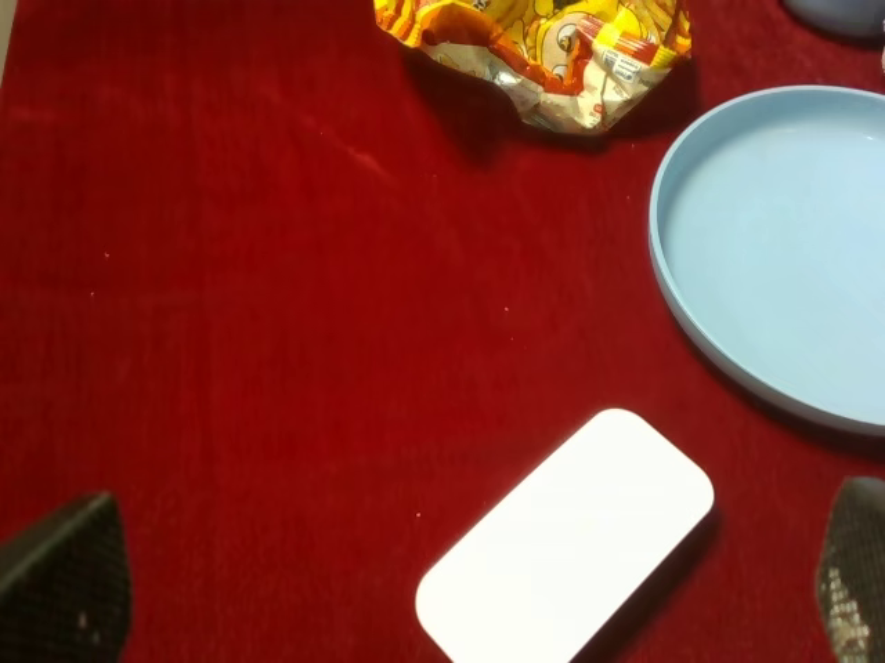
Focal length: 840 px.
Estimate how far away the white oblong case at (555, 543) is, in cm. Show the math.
Real span ~ 6.2 cm
Edge pixels: (507, 493), (619, 610)
Span in pixels = sqrt((619 - 507)**2 + (610 - 493)**2) = 162 px
Distance = focal length * real span / span in pixels = 840 * 6.2 / 162 = 32.1 cm
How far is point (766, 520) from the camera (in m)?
0.360
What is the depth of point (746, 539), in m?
0.354
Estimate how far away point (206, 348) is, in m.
0.405
